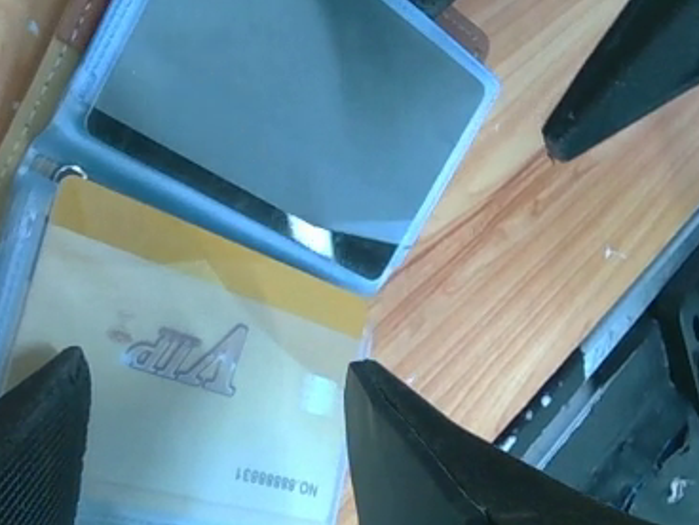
### Need depth of pixel [283, 103] from the camera. Give it in millimetres.
About 171 mm.

### Say whether pixel [582, 113] is located less than 100 mm from the camera that shot this. Yes or no?
No.

### Which one is farther, camera-wise: pixel [388, 446] or pixel [623, 141]?
Pixel [623, 141].

### the depth at pixel [633, 328] in millimetres?
About 333 mm.

### Looking at this photo, what's the depth of pixel [325, 69] in millimetres?
About 174 mm.

### Please verify whether the lens is less than 200 mm from pixel [445, 444]. Yes or no?
Yes.

